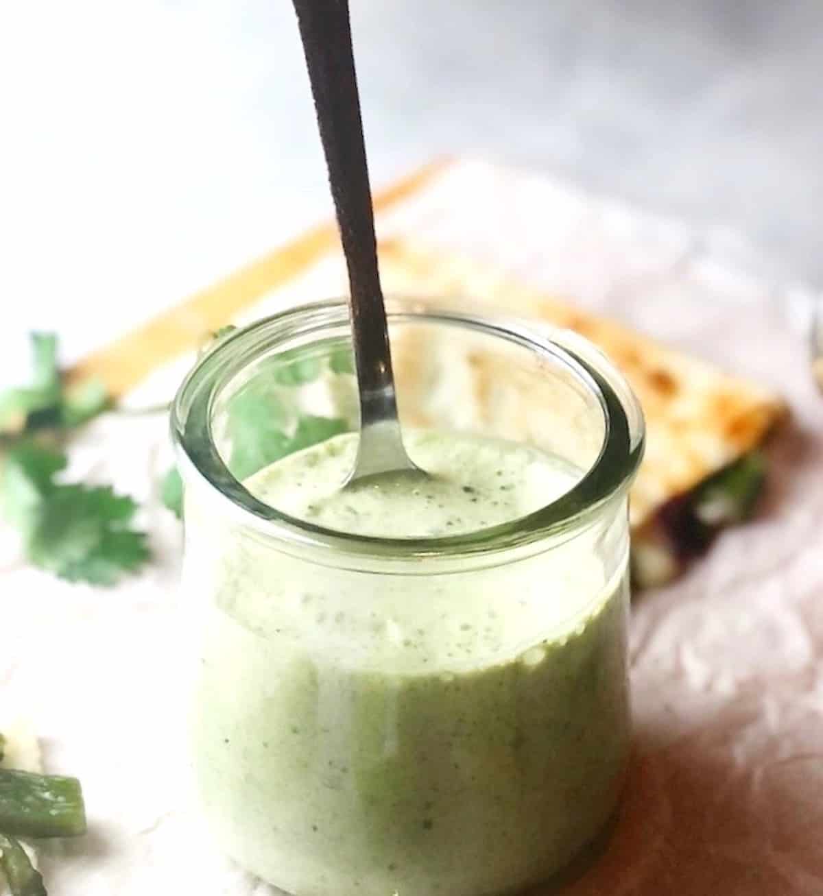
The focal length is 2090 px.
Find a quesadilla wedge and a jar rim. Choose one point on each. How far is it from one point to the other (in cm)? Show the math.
Quesadilla wedge: at (662, 380), depth ~ 47.4 cm
Jar rim: at (450, 546), depth ~ 30.5 cm
Offset across the image ~ 5.9 cm
Depth offset = 47.4 - 30.5 = 16.9 cm
Straight-line distance = sqrt(offset across the image**2 + depth offset**2) = sqrt(5.9**2 + 16.9**2) = 17.9 cm
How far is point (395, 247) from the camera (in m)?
0.527
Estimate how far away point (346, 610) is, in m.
0.319
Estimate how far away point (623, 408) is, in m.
0.337
